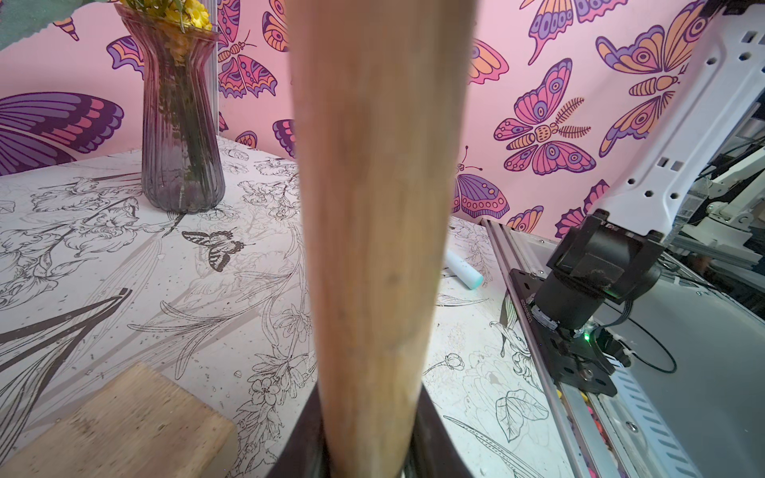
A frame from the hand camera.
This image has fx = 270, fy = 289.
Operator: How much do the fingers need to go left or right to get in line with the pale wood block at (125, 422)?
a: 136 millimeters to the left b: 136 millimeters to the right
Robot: a
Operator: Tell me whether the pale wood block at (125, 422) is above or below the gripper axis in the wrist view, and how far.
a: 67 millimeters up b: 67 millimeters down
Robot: b
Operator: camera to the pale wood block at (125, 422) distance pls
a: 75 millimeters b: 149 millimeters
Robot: b
